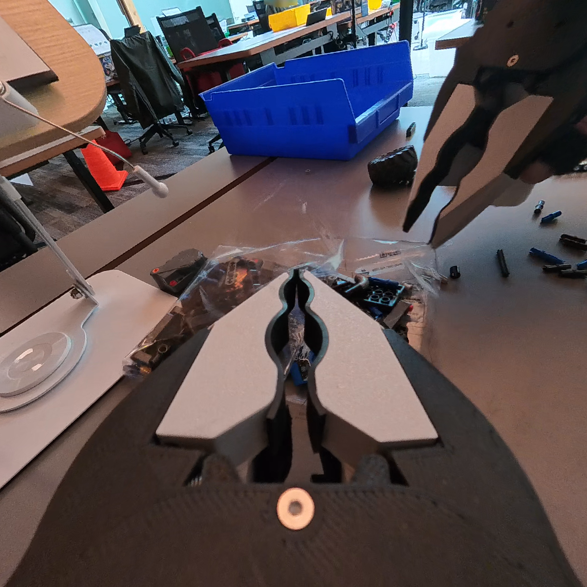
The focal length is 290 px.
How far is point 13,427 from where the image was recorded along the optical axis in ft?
0.703

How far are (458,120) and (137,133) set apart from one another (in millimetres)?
5382

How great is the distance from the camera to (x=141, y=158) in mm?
3505

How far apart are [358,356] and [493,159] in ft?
0.589

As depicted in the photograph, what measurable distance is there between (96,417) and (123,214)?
36.2 cm

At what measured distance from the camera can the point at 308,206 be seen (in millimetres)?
371

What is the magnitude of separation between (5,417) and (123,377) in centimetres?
8.8

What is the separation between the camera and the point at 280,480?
0.511 feet

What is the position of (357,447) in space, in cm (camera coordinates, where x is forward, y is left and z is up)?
(6.4, -1.4, -3.5)

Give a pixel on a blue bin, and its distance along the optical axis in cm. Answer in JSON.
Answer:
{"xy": [308, 105], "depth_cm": 41.6}

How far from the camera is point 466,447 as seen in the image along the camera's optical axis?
0.060 meters

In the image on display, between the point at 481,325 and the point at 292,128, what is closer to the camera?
the point at 481,325

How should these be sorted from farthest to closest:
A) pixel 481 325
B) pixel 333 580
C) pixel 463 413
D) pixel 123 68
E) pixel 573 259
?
pixel 123 68 > pixel 573 259 > pixel 481 325 > pixel 463 413 > pixel 333 580

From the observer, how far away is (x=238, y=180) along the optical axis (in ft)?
1.595

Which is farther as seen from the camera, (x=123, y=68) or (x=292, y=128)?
(x=123, y=68)

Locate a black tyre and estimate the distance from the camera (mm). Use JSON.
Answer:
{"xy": [391, 169], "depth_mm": 340}

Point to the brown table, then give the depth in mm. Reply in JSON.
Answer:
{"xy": [516, 371], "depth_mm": 173}

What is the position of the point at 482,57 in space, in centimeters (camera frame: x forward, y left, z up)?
(19.5, -12.3, 15.2)

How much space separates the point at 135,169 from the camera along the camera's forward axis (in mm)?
196

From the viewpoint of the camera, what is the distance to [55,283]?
0.361 meters
